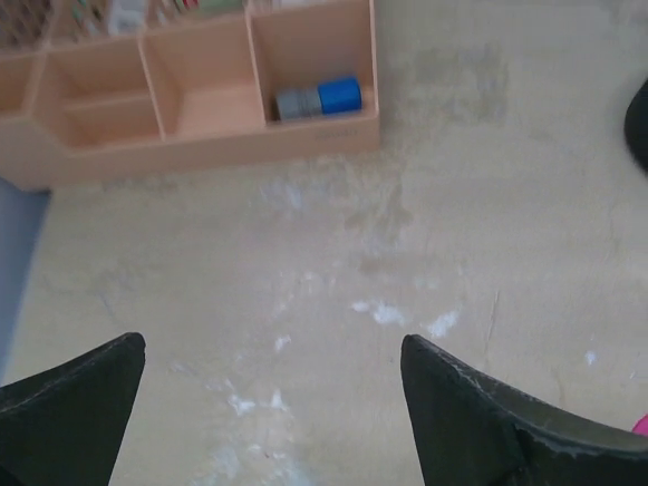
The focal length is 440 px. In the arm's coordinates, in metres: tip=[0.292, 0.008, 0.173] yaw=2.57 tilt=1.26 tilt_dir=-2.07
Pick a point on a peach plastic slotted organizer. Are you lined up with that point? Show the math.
Peach plastic slotted organizer: at (57, 99)
Going straight down, the gripper lands at: (330, 402)
Offset right in the picture ≈ -0.192 m
Offset up in the picture ≈ 0.218 m
Picture right, in the arm's axes = (cos(yaw), sin(yaw)) = (cos(2.57), sin(2.57)) = (-0.841, 0.541)
Picture up, in the arm's axes = (-sin(yaw), cos(yaw)) = (-0.541, -0.841)
Move = offset right × picture right + offset up × picture up = -0.192 × (-0.841, 0.541) + 0.218 × (-0.541, -0.841) = (0.044, -0.287) m
New position = tip + move = (0.292, 0.008) + (0.044, -0.287) = (0.336, -0.279) m
Distance to move = √(0.044² + (-0.287)²) = 0.290 m
Lined up (within 0.02 m)? 0.290 ≥ 0.02, so no
